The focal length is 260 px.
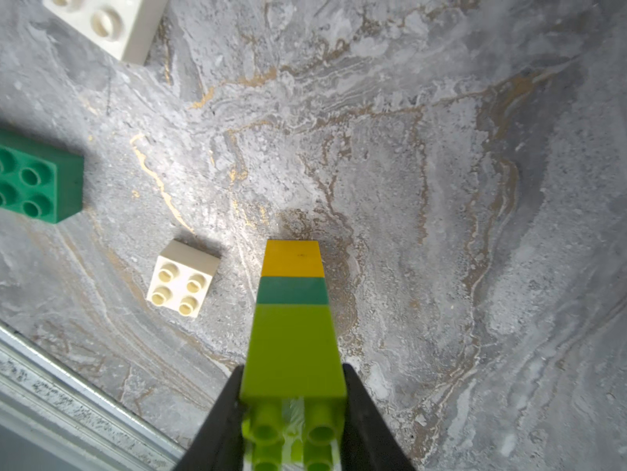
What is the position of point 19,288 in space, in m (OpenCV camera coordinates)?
(-0.187, 0.031, 0.154)

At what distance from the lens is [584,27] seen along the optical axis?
0.125 meters

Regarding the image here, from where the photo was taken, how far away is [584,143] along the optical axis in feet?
0.485

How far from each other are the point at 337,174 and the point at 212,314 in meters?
0.118

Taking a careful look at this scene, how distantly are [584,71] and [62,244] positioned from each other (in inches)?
11.32

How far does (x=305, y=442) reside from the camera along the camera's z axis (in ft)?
0.246

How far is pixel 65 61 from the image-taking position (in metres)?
0.109

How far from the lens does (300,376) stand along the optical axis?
0.251 feet

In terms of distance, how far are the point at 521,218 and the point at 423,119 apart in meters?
0.085

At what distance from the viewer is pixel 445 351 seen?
20.5cm

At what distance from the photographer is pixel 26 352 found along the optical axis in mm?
175

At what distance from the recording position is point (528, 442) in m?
0.262

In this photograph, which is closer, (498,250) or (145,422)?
(498,250)

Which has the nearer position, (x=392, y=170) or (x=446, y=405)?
(x=392, y=170)

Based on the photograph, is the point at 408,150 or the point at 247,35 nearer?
the point at 247,35

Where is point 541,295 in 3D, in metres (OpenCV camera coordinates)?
(0.153, 0.038, 0.189)

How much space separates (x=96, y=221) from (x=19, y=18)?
0.290 feet

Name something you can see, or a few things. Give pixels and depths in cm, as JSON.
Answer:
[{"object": "partly built giraffe", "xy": [294, 311], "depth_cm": 10.2}]
